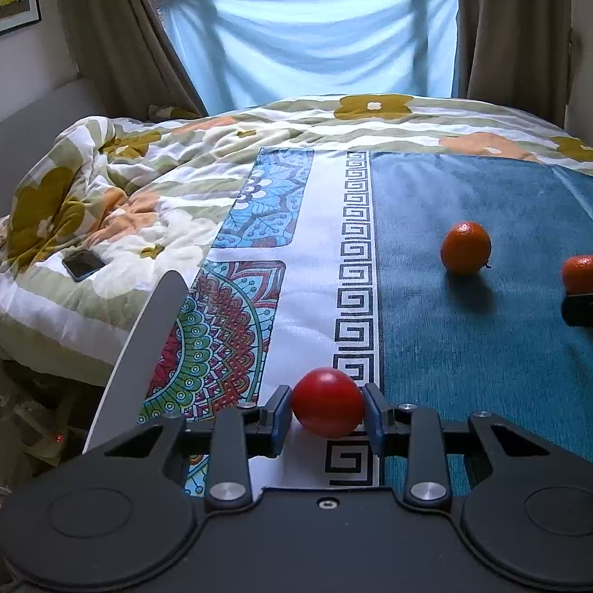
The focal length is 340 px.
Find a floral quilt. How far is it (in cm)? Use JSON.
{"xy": [161, 183], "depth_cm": 79.8}
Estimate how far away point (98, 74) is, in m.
0.979
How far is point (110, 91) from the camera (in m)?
1.078
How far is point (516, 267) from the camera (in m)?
0.220
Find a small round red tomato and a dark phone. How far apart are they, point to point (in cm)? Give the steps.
Small round red tomato: at (328, 403), depth ≈ 13.4 cm
Dark phone: at (83, 266), depth ≈ 58.9 cm
Offset across the image ≈ 54.4 cm
Depth offset = 58.9 - 13.4 = 45.5 cm
Straight-line distance = √(offset across the image² + depth offset²) = √(54.4² + 45.5²) = 70.9 cm
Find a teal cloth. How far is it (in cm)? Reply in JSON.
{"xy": [494, 356], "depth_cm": 17.5}
